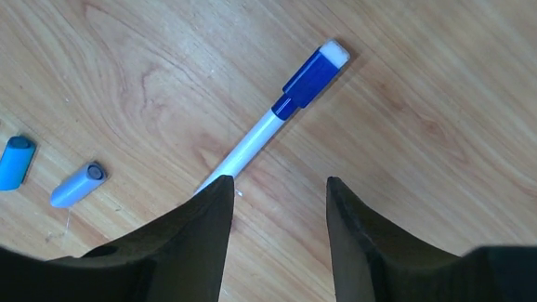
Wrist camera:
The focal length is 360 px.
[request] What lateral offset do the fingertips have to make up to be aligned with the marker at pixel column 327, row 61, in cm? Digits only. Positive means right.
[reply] 2.0
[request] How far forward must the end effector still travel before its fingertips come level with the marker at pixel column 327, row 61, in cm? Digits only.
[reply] 3.7
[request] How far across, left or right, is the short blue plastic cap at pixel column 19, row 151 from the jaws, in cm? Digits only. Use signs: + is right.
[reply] -13.7
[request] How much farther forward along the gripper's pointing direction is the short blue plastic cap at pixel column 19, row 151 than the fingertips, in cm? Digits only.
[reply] 3.4
